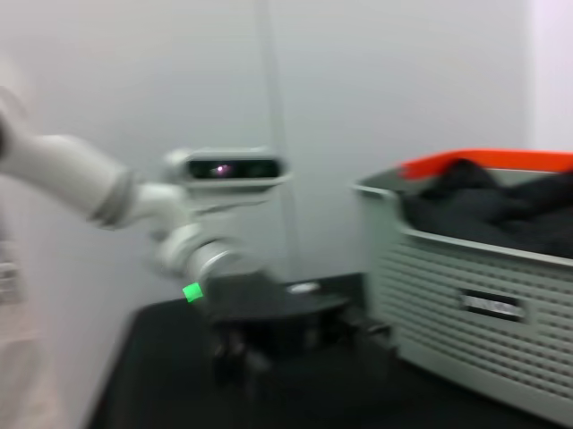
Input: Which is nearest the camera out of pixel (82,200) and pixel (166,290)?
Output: It looks like pixel (82,200) is nearer.
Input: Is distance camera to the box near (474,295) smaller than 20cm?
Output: No
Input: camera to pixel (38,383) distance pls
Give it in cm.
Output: 175.6cm or so.
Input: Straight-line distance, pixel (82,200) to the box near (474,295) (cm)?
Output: Approximately 34.5cm.
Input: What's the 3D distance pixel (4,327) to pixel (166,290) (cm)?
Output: Somewhere around 166.9cm.
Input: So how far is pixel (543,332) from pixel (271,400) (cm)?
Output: Best guess: 26.1cm.
